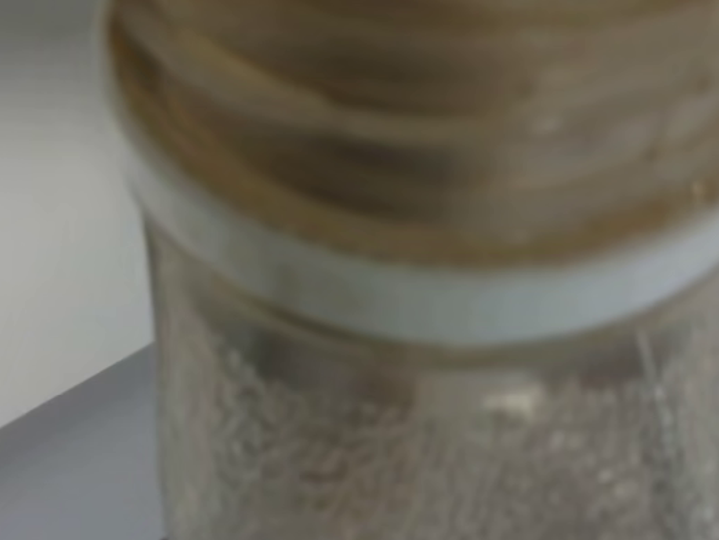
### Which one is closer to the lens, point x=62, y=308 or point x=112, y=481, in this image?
Pretty sure it's point x=62, y=308.

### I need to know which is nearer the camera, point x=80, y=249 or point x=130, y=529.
Going with point x=80, y=249.

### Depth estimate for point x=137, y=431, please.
I'd estimate 0.399m.

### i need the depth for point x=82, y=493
Point x=82, y=493 sits about 0.393m away.

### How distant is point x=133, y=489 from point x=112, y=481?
My estimate is 0.021m.

